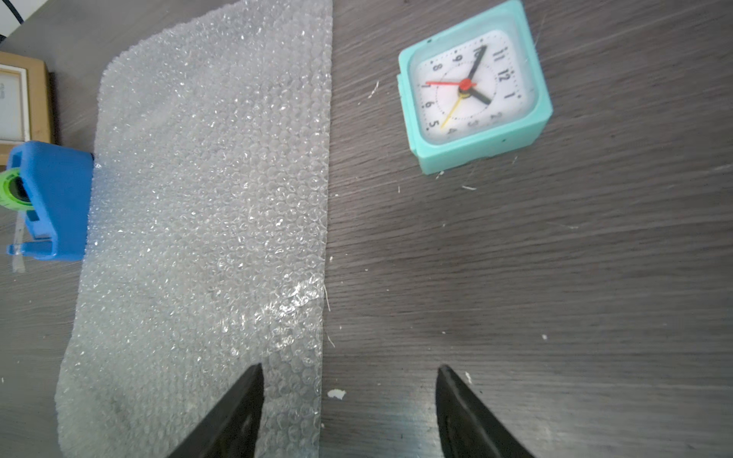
- Which of point (492,178) and point (172,254) is the camera farther from?
- point (172,254)
- What distance is there between point (70,95) and point (310,223)?
- around 0.429 meters
- What is the depth value of point (310,223)?
- around 0.185 meters
- Is point (70,95) located more distant from the camera compared to point (350,415)? (yes/no)
- yes
- How far back from the lens is point (618,265)?
- around 0.120 meters
- Next, the distance between point (618,265) and point (492,178).
- around 0.067 meters
- camera to point (239,325) distance pls
- around 0.200 meters
